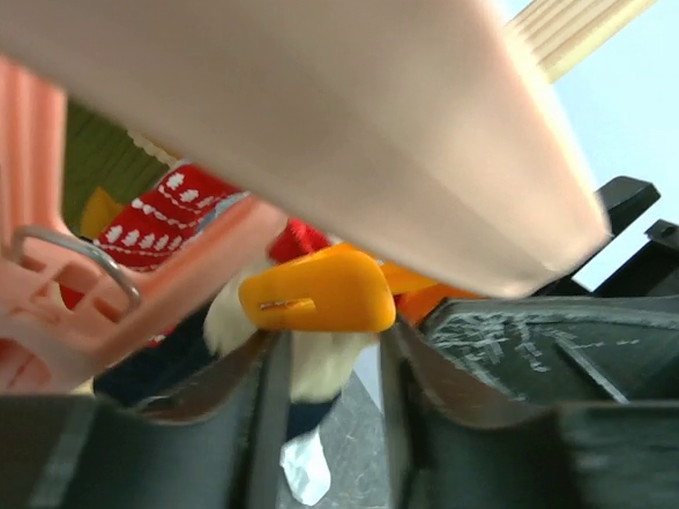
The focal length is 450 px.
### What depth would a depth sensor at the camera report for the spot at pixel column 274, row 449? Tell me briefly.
Around 10.3 centimetres.

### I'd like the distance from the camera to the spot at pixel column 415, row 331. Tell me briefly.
Approximately 11.9 centimetres.

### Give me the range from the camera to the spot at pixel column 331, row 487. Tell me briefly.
57.5 centimetres, roughly.

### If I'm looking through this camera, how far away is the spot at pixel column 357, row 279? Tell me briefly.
Approximately 10.6 centimetres.

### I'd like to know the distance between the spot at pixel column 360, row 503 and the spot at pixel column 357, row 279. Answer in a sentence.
I'd say 59.2 centimetres.

